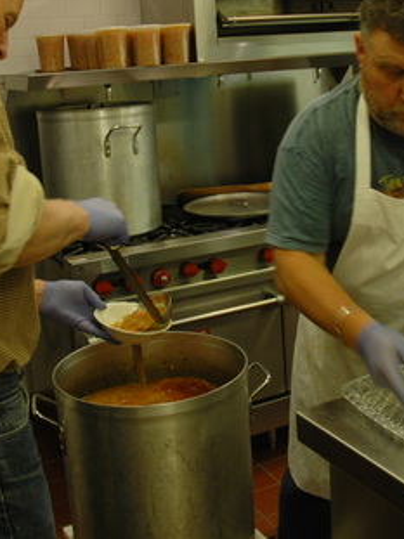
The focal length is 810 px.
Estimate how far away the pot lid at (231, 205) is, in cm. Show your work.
Edges: (183, 206), (269, 205)
True span ~ 38.2 cm
Apparent span = sqrt((269 - 183)**2 + (206 - 205)**2) = 86 px
Depth = focal length * true span / apparent span = 810 * 38.2 / 86 = 359.8 cm
